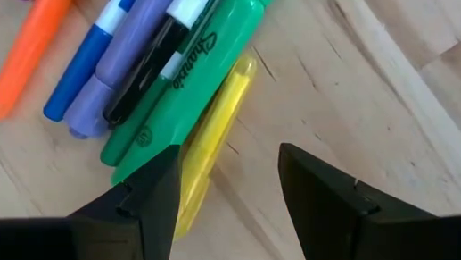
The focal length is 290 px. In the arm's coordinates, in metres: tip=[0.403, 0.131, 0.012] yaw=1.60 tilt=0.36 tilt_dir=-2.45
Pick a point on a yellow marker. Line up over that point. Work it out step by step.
Yellow marker: pixel (214, 136)
Where the gripper would land: (239, 145)
Offset right in the image ≈ -0.009 m
Offset up in the image ≈ 0.005 m
Image right, in the arm's axes = (cos(yaw), sin(yaw)) = (cos(1.60), sin(1.60)) = (-0.029, 1.000)
Image up, in the arm's axes = (-sin(yaw), cos(yaw)) = (-1.000, -0.029)
Move = offset right × image right + offset up × image up = -0.009 × (-0.029, 1.000) + 0.005 × (-1.000, -0.029) = (-0.005, -0.009) m
New position = tip + move = (0.403, 0.131) + (-0.005, -0.009) = (0.398, 0.122) m
Distance to move = √((-0.005)² + (-0.009)²) = 0.010 m
Lined up already (within 0.02 m)? 0.010 < 0.02, so yes
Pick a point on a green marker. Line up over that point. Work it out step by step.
Green marker: pixel (201, 79)
Where the gripper would land: (239, 145)
Offset right in the image ≈ -0.012 m
Offset up in the image ≈ 0.029 m
Image right, in the arm's axes = (cos(yaw), sin(yaw)) = (cos(1.60), sin(1.60)) = (-0.029, 1.000)
Image up, in the arm's axes = (-sin(yaw), cos(yaw)) = (-1.000, -0.029)
Move = offset right × image right + offset up × image up = -0.012 × (-0.029, 1.000) + 0.029 × (-1.000, -0.029) = (-0.029, -0.013) m
New position = tip + move = (0.403, 0.131) + (-0.029, -0.013) = (0.374, 0.118) m
Distance to move = √((-0.029)² + (-0.013)²) = 0.032 m
Lined up already (within 0.02 m)? 0.032 ≥ 0.02, so no
